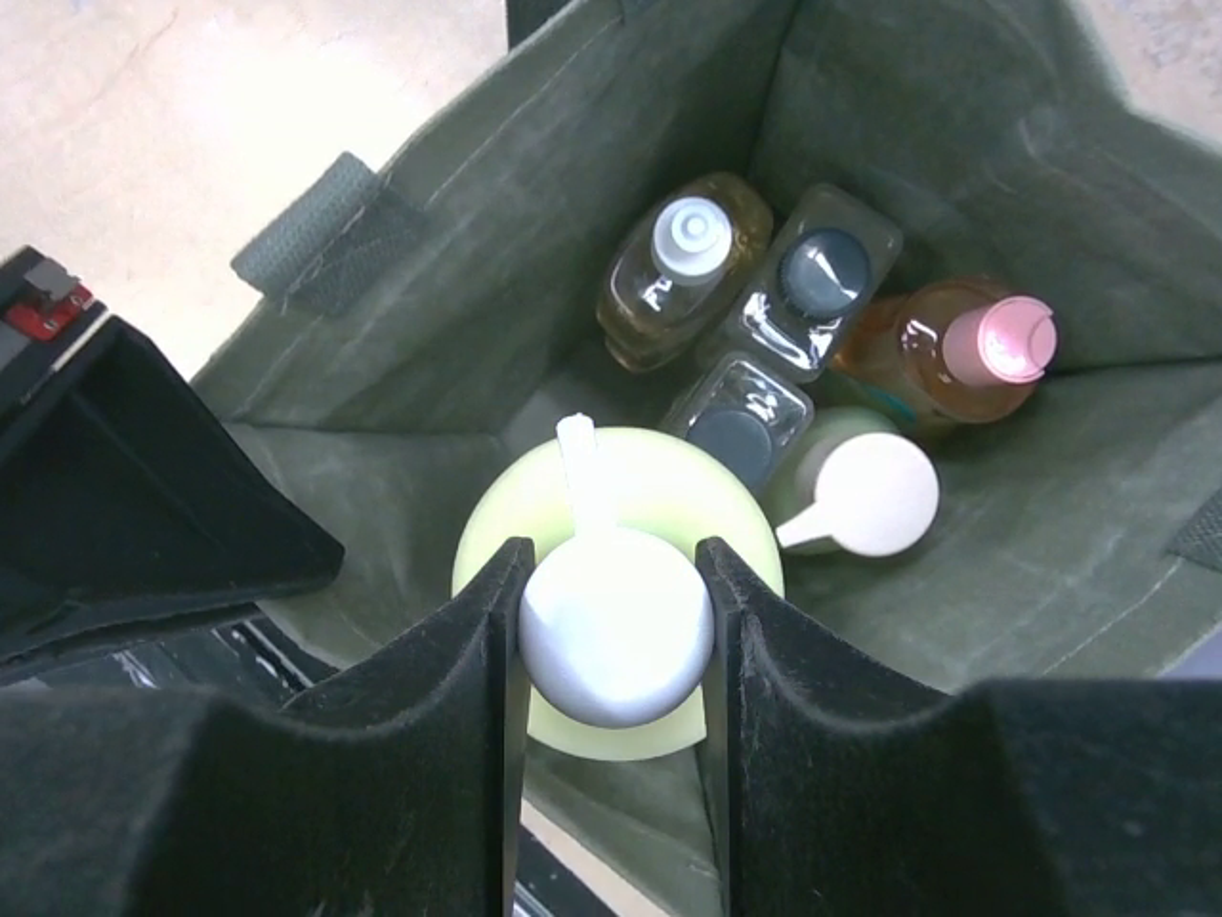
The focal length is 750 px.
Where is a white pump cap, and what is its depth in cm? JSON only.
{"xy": [694, 234], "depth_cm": 27.9}
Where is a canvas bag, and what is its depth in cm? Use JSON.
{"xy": [417, 344], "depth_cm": 25.7}
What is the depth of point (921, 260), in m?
0.36
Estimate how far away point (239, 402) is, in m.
0.20
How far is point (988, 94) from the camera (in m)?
0.23
